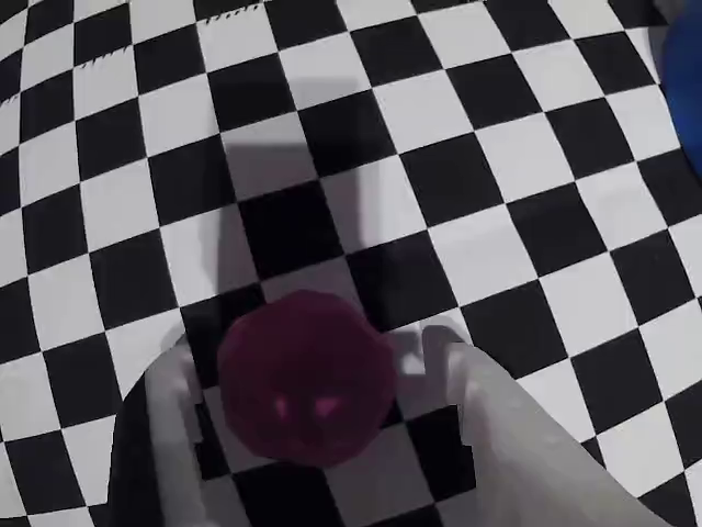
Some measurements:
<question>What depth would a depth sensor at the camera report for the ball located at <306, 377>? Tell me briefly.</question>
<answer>Somewhere near 0.101m.</answer>
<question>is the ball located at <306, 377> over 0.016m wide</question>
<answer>yes</answer>
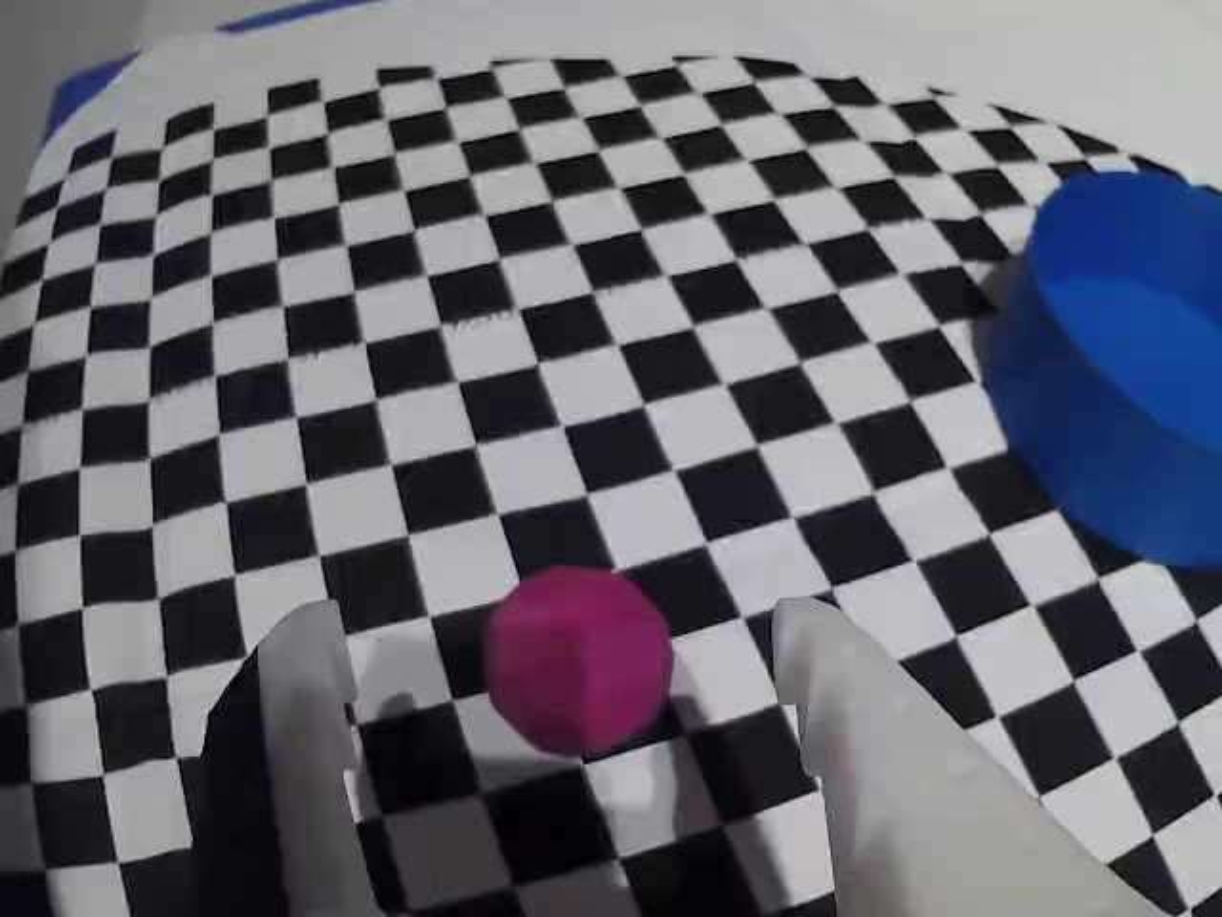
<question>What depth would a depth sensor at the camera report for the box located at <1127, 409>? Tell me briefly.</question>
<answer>Somewhere near 0.200m.</answer>
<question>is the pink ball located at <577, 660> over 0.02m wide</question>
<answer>yes</answer>
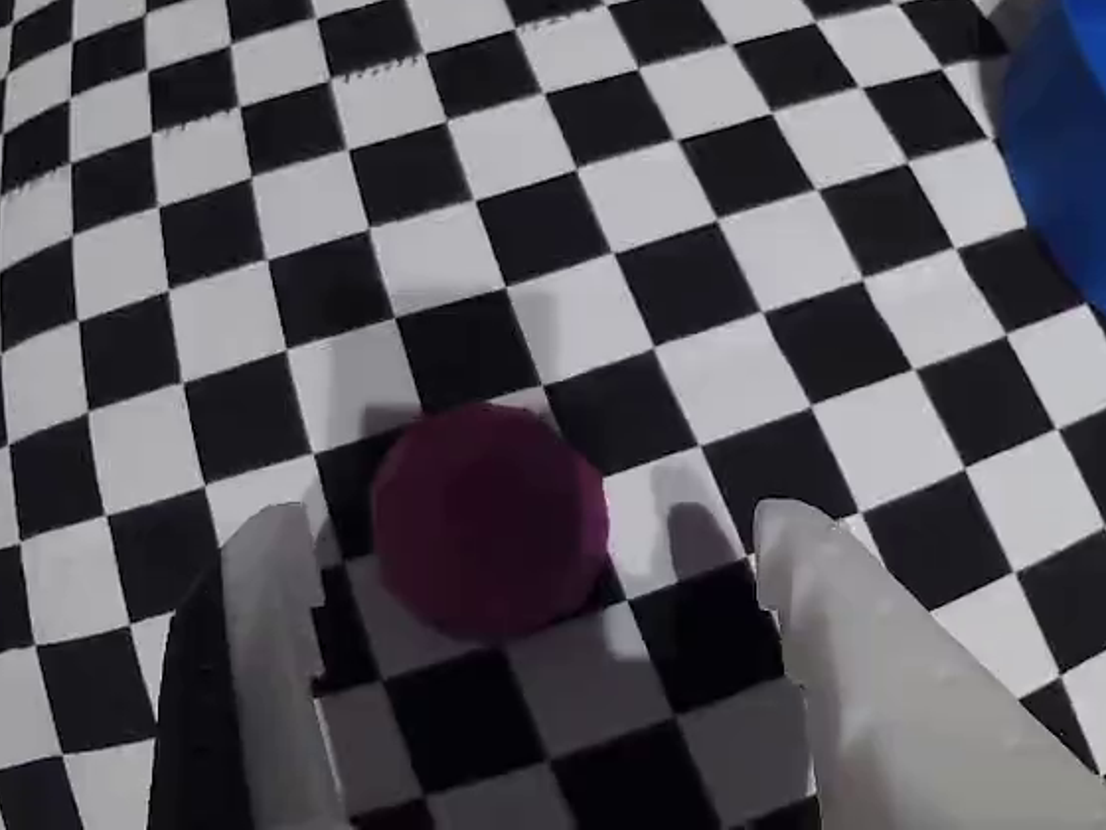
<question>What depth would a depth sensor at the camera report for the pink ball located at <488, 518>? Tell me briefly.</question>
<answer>Somewhere near 0.141m.</answer>
